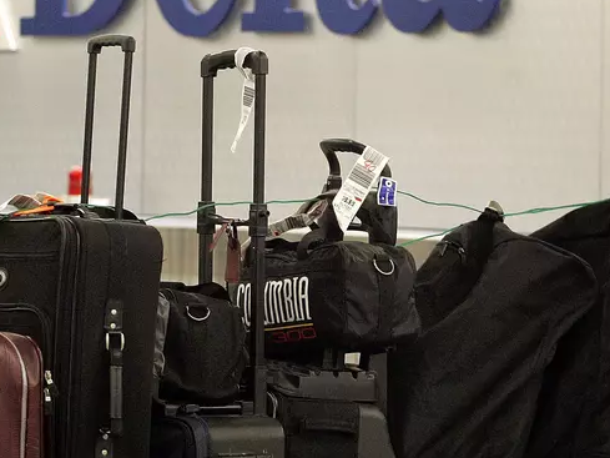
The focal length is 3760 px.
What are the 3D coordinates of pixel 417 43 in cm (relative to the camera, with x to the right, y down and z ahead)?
(46, -76, 1538)

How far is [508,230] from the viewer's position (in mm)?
7484

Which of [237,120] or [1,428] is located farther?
[237,120]

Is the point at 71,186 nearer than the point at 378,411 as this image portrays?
No

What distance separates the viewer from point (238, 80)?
654 inches

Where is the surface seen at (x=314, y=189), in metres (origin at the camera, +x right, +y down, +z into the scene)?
(0.04, -0.17, 16.39)

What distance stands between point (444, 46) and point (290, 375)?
8446 mm

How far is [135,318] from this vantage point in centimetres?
628

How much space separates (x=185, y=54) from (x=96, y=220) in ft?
35.4

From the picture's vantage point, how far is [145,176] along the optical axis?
57.0 feet

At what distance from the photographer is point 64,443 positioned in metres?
6.20

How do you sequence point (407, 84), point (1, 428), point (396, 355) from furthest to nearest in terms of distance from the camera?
1. point (407, 84)
2. point (396, 355)
3. point (1, 428)

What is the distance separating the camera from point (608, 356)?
7.10 meters

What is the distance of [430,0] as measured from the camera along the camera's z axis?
1515 cm

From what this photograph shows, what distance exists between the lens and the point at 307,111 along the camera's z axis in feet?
53.2

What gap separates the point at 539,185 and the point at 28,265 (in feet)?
28.1

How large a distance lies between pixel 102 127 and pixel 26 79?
27.0 inches

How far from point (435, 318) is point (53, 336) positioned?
1.38m

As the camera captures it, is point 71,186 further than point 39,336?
Yes

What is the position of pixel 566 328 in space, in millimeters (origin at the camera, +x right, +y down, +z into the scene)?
(504, 192, 7232)

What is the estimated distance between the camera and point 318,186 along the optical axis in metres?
16.3

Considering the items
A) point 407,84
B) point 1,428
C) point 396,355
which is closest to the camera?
point 1,428

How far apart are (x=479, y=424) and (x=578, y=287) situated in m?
0.38
